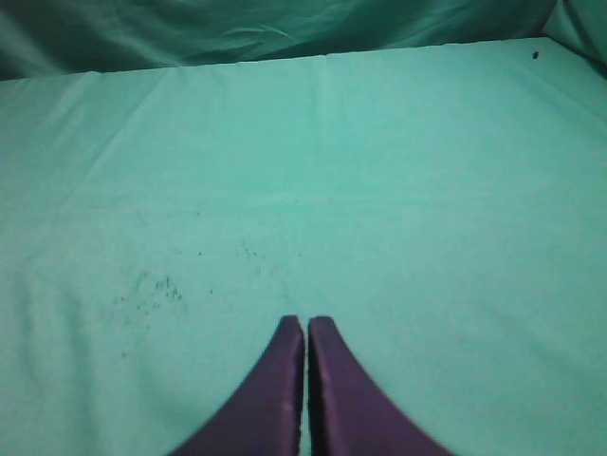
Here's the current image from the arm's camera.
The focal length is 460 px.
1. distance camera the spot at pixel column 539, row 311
Approx. 0.280 m.
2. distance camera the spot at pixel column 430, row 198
Approx. 0.378 m.
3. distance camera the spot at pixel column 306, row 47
Approx. 0.703 m.
